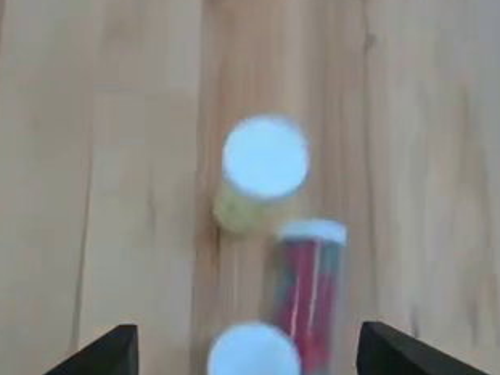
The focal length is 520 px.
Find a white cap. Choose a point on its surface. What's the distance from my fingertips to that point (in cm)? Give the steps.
Where the fingertips would meet: at (252, 345), depth ≈ 10.9 cm
White cap: at (254, 358), depth ≈ 14.6 cm
Ahead = object depth − fingertip depth = 14.6 − 10.9 = 3.7 cm
Right of the fingertips ≈ 0.4 cm
Down from the fingertips ≈ 1.0 cm
Distance = √(ahead² + right² + down²) = √(3.7² + 0.4² + 1.0²) = 3.9 cm
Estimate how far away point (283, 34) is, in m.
0.236
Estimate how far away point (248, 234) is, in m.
0.216
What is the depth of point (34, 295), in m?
0.204
